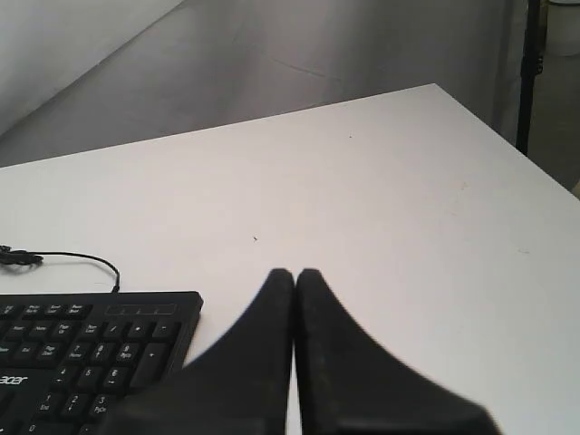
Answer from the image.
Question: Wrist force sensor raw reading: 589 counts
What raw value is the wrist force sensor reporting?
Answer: The wrist force sensor is reporting 589 counts.

Question: I'm trying to tell which is farther from the camera, the spot at 217,38 or the keyboard at 91,348. Reply in plain English.
Answer: When the spot at 217,38 and the keyboard at 91,348 are compared by camera distance, the farther is the spot at 217,38.

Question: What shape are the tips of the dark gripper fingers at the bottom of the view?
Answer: Tapered and pointed.

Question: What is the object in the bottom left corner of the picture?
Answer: It is a black computer keyboard.

Question: I'm trying to tell which is farther from the camera, the spot at 26,233 or the spot at 527,73. Reply in plain English.
Answer: As for the spot at 26,233 and the spot at 527,73, the farther away is the spot at 527,73.

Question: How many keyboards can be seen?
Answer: Just one.

